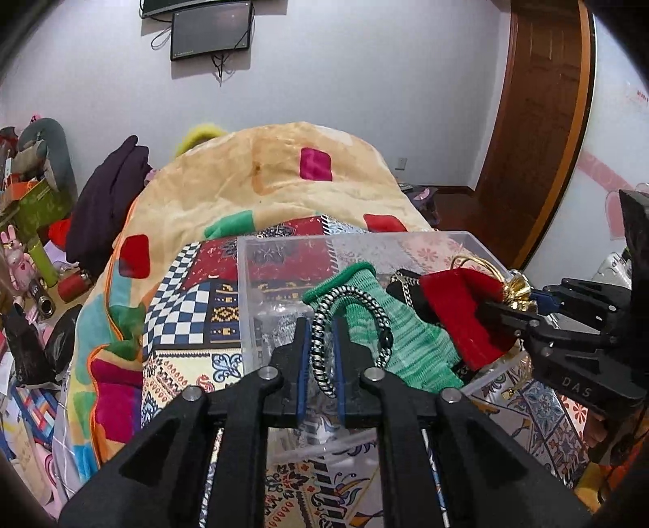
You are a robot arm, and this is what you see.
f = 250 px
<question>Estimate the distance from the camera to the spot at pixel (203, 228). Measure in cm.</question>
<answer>About 43.8 centimetres.</answer>
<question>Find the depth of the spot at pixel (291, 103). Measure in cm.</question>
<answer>Estimated at 115.1 centimetres.</answer>
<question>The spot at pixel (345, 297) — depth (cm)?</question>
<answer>Roughly 14.6 centimetres from the viewpoint.</answer>
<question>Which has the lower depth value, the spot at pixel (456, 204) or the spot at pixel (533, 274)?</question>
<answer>The spot at pixel (533, 274), by the look of it.</answer>
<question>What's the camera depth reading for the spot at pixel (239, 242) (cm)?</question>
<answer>18.4 centimetres from the camera.</answer>
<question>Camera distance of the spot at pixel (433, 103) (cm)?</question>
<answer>It's 135.4 centimetres away.</answer>
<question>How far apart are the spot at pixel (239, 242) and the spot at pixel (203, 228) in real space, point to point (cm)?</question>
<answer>30.8 centimetres</answer>
